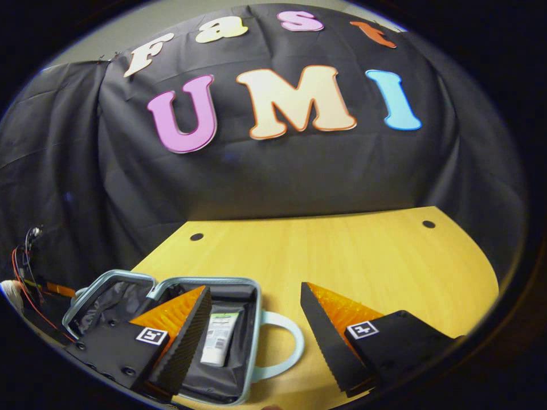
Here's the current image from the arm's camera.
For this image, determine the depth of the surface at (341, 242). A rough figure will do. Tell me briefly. Depth: 50 cm.
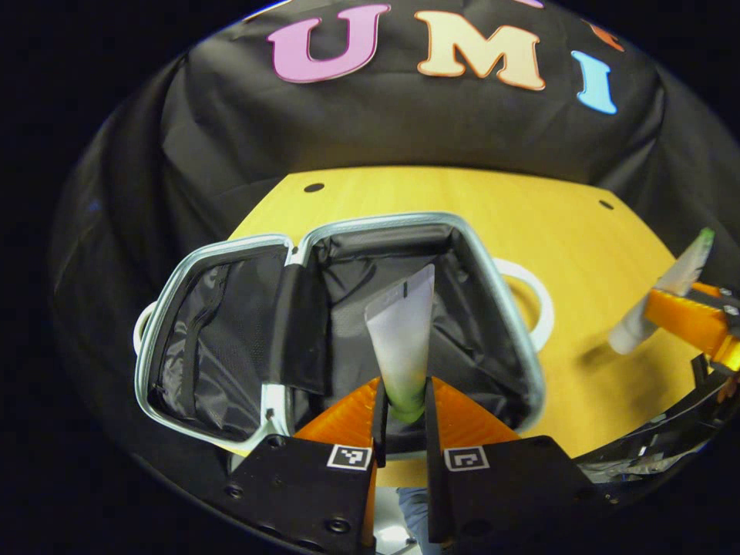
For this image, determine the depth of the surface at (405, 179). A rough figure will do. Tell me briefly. Depth: 57 cm.
